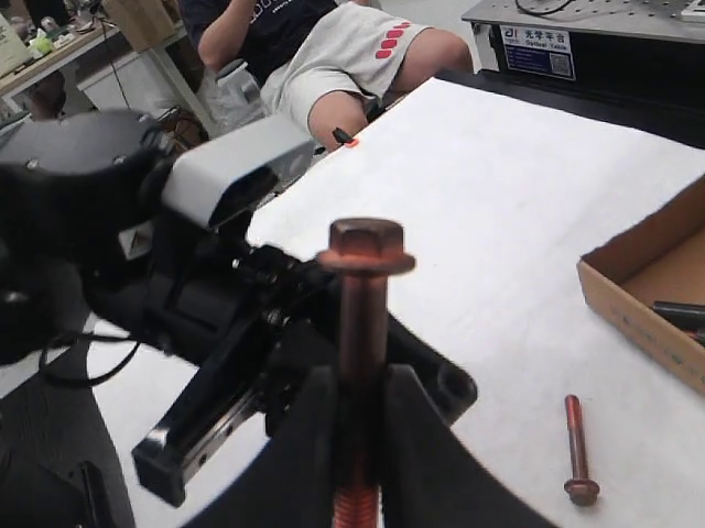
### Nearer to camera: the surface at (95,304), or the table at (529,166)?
the surface at (95,304)

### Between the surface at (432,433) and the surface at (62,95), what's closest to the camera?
the surface at (432,433)

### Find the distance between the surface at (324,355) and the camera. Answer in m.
roughly 0.195 meters

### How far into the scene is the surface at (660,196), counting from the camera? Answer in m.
roughly 0.483 meters

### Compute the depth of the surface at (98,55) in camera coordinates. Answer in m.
roughly 2.536 meters

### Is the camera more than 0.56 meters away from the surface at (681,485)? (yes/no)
no

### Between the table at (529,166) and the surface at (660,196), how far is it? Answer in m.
roughly 0.135 meters

